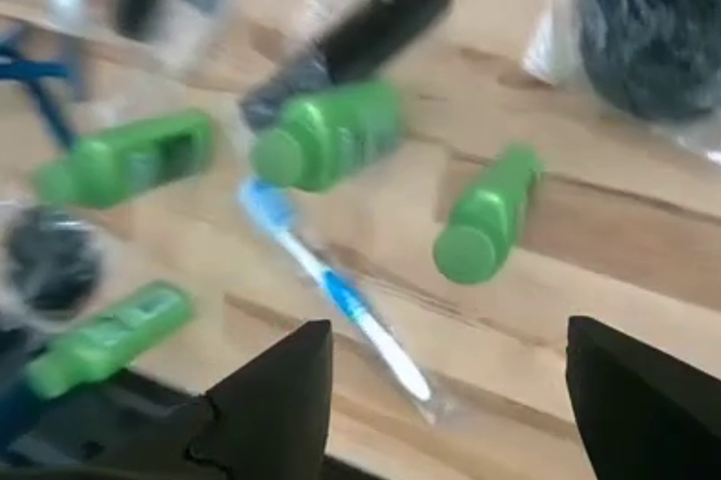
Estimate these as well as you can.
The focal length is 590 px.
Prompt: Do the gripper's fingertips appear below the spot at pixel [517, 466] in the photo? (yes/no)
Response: No.

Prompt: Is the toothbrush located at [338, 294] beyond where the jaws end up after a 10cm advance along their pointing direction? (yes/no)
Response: Yes

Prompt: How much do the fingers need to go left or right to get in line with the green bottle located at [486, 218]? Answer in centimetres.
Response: Should be 2cm right.

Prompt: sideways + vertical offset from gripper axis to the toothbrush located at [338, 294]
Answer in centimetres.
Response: Go 5cm left and 9cm down.

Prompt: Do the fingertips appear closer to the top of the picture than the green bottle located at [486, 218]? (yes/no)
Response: No.

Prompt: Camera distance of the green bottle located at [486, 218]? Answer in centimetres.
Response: Depth: 20cm.

